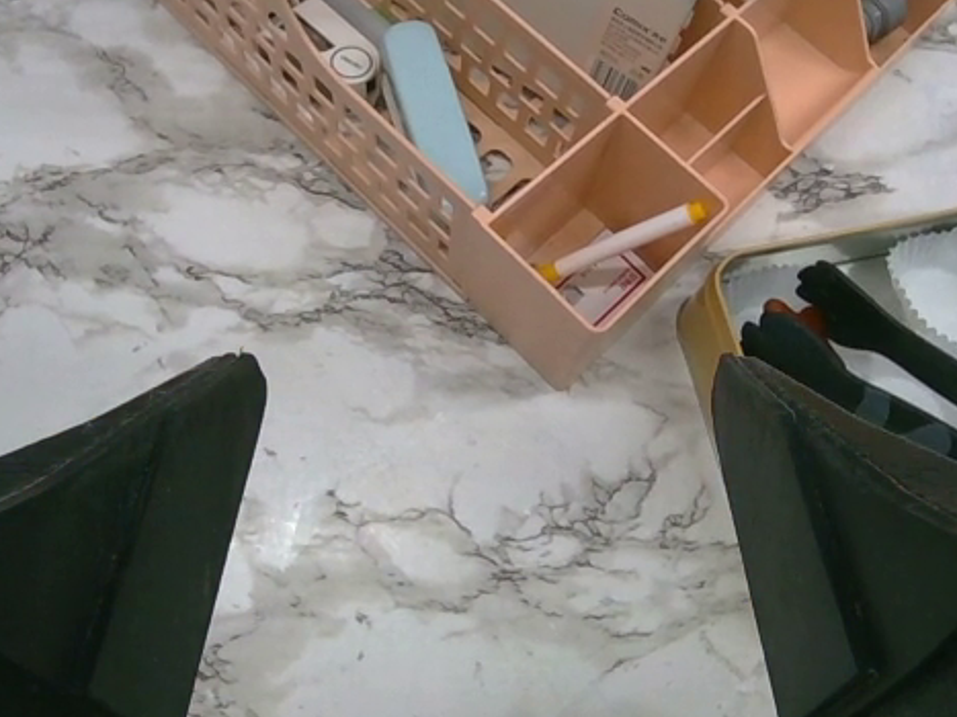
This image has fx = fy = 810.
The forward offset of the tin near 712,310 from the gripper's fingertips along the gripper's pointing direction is 0.135m.
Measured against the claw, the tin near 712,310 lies right.
